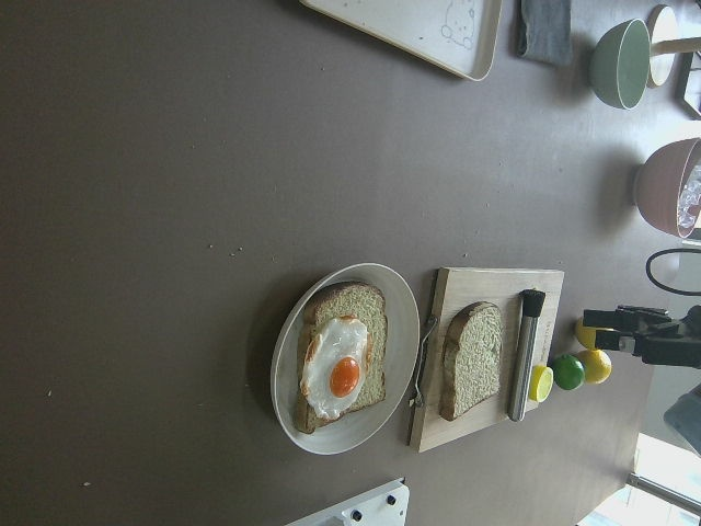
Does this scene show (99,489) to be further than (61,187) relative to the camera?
Yes

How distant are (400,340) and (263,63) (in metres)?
0.327

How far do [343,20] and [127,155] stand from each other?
22.4 centimetres

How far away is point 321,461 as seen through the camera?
0.546m

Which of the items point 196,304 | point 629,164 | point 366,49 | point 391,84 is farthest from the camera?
point 629,164

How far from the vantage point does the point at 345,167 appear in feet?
1.621

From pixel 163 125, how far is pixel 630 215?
1002 millimetres

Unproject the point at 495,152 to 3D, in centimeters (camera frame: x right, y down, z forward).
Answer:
(19.1, -14.9, 67.2)

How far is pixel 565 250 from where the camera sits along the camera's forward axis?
2.870 ft

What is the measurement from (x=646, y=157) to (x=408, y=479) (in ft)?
2.773

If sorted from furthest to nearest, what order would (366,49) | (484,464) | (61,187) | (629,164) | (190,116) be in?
1. (629,164)
2. (484,464)
3. (366,49)
4. (190,116)
5. (61,187)

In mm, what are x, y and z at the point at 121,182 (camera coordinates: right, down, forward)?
(-160, -58, 354)

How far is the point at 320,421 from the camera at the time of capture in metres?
0.498

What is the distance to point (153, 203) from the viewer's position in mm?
373

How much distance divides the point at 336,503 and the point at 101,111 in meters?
0.467

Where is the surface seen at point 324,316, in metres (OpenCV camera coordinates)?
(-0.025, 0.047, 0.481)

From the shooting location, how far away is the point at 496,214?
700 mm

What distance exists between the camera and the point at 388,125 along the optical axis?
0.524 meters

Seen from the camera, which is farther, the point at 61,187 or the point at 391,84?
the point at 391,84

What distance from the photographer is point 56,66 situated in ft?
1.033

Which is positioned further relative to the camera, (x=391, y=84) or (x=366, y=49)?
(x=391, y=84)

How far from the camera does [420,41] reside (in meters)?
0.530

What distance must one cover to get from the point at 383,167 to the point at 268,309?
193 millimetres
